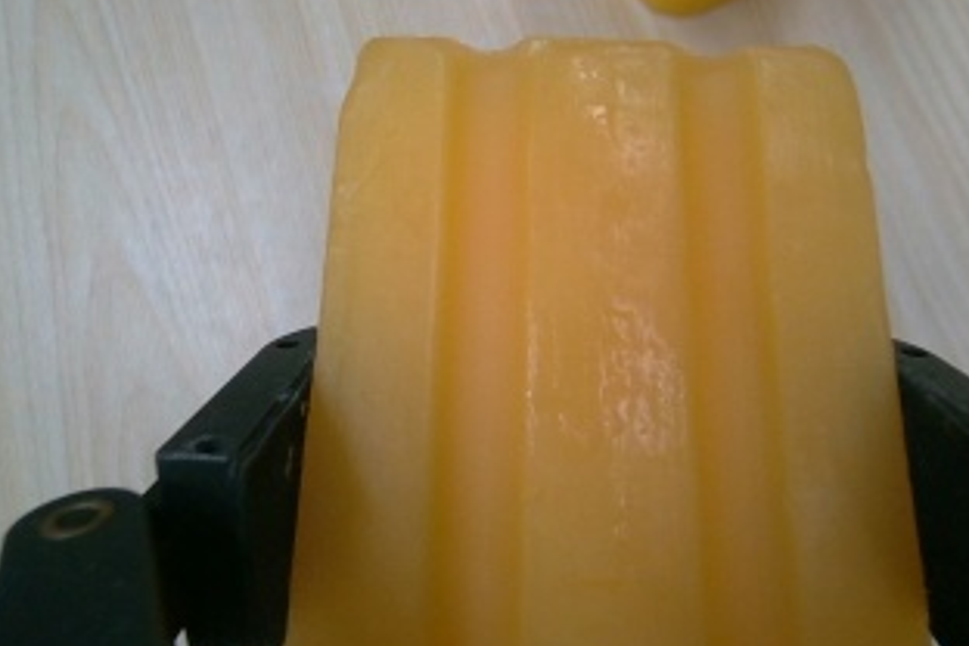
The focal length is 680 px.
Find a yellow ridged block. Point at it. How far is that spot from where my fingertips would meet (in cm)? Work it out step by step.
Where the fingertips would meet: pixel (574, 352), depth ≈ 11.2 cm
Yellow ridged block: pixel (607, 492), depth ≈ 7.2 cm
Forward = object depth − fingertip depth = 7.2 − 11.2 = -4.0 cm
Right of the fingertips ≈ 0.0 cm
Down from the fingertips ≈ 1.3 cm
Total distance = √(forward² + right² + down²) = √((-4.0)² + 0.0² + 1.3²) = 4.2 cm
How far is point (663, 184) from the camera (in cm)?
8.2
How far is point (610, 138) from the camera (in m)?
0.083
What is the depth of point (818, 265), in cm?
8.0
